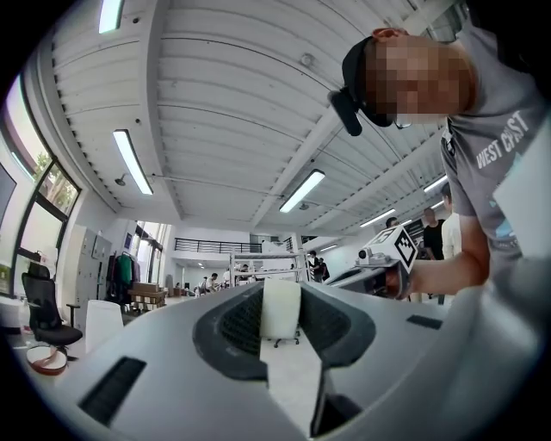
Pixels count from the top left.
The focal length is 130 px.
What's the camera's distance to the surface at <208, 157>? 1.66m
Can you tell how far the surface at <392, 275> is from the camera? 0.16m
Distance of the surface at <311, 134> from the lens? 1.50m
Compute the depth of the surface at <383, 279> in camera coordinates. 0.16m
What's the distance to the surface at <325, 167> from the camera position? 2.10m
Measure how far the surface at <311, 134> and the surface at <272, 176> are from each other. 0.95m
Identify whichever of the surface at <334, 148> and the surface at <272, 176> lies farther from the camera. the surface at <272, 176>
